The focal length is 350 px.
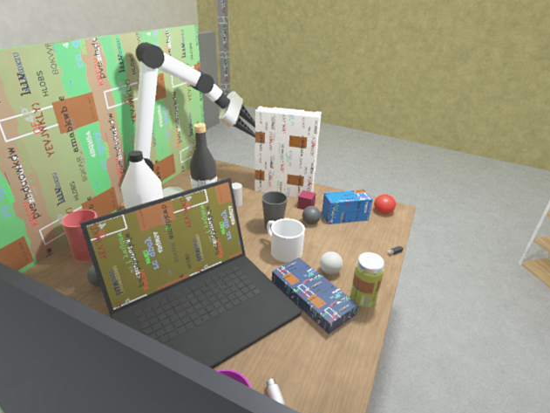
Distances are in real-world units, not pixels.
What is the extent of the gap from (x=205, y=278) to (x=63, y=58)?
24.99 inches

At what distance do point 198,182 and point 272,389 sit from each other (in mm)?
585

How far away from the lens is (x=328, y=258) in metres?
0.885

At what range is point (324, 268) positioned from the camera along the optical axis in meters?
0.889

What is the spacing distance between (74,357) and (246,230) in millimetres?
626

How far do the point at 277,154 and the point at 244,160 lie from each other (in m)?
1.800

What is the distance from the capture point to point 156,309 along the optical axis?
778 mm

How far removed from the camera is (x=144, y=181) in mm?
771

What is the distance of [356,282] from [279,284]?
0.183m

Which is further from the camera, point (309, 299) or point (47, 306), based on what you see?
point (309, 299)

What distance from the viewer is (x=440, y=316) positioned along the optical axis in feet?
5.258

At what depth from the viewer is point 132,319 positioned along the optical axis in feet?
2.475

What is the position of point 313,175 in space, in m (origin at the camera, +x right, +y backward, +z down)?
(0.128, -1.184, -0.102)

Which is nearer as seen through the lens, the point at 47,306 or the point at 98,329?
the point at 98,329

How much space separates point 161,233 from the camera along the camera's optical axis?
31.39 inches

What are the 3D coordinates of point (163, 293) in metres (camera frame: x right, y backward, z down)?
(-0.259, -0.819, 0.203)

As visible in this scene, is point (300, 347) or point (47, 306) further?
point (300, 347)

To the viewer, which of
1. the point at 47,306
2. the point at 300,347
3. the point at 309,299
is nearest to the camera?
the point at 47,306

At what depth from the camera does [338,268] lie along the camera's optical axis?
2.903ft

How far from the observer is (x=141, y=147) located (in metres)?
1.052

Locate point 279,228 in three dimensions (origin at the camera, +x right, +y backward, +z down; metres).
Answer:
(0.012, -0.982, 0.060)

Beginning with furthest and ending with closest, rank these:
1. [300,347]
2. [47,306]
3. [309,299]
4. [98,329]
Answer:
[309,299]
[300,347]
[47,306]
[98,329]

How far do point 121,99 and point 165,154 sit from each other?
27.9 centimetres
